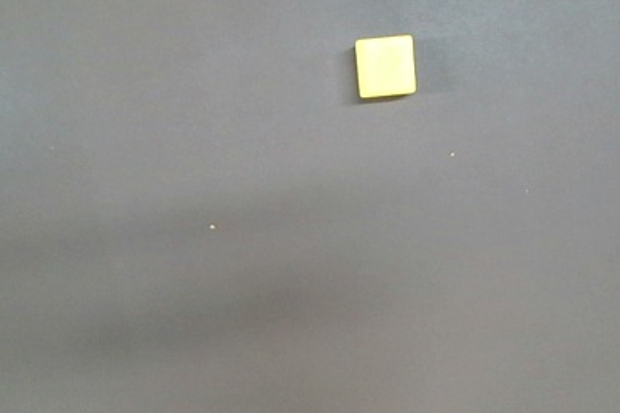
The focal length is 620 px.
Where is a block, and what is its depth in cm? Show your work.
Location: (384, 66)
Edge pixels: (383, 37), (387, 99)
Size in the image = √((387 − 383)² + (99 − 37)²) = 62 px
Actual size ≈ 5.2 cm
Depth = focal length × actual size ÷ size in the image = 620 × 5.2 ÷ 62 = 52.0 cm
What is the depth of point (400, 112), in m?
0.587
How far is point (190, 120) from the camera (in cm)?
58.9
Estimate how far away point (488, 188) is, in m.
0.600
